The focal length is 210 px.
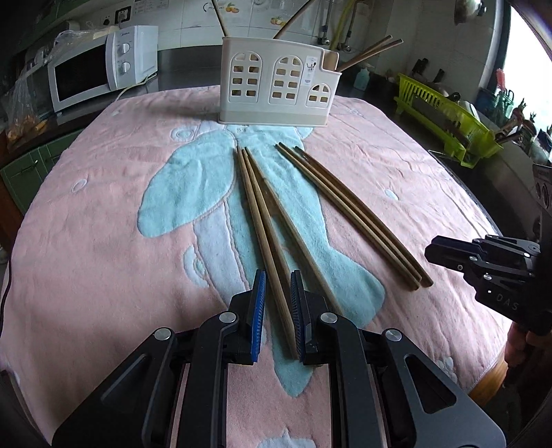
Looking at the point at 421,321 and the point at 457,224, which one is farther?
the point at 457,224

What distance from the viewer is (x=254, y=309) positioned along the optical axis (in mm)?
85

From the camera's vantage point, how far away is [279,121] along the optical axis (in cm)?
31.9

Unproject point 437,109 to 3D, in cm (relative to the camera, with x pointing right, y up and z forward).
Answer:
(56.6, 40.6, 51.7)

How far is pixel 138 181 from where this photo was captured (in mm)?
193

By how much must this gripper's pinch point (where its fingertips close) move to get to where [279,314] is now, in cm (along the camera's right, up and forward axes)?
(0.1, -2.8, 0.6)

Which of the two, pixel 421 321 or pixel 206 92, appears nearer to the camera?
pixel 421 321

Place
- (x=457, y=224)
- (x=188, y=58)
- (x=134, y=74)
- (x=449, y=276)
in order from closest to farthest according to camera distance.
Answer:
(x=449, y=276) < (x=457, y=224) < (x=134, y=74) < (x=188, y=58)

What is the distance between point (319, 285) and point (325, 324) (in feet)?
0.263

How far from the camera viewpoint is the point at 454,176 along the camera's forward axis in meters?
0.413

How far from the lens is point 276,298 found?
143 millimetres

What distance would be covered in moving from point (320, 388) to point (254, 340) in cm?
7.8

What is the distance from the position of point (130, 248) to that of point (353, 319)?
0.184 meters

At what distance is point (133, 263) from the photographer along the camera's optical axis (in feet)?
0.448

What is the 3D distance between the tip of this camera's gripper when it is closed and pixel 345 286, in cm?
6.2

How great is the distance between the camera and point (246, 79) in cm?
25.5

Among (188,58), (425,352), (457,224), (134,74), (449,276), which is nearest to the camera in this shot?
(425,352)

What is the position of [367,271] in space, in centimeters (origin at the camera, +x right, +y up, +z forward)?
(7.7, -4.2, 17.0)

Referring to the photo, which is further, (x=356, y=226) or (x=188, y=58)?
(x=188, y=58)

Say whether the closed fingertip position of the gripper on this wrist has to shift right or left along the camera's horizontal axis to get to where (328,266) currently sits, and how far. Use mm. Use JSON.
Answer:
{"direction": "right", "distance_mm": 41}

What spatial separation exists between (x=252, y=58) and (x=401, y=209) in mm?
285

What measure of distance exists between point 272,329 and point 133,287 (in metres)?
0.105

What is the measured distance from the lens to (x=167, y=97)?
38.5 cm

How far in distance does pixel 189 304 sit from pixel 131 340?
52 millimetres

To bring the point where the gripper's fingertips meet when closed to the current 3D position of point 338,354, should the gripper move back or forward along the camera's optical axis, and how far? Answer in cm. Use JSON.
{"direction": "back", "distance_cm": 7.3}

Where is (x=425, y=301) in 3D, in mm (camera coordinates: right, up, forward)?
(138, -73, 154)

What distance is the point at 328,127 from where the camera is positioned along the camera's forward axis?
35.3 centimetres
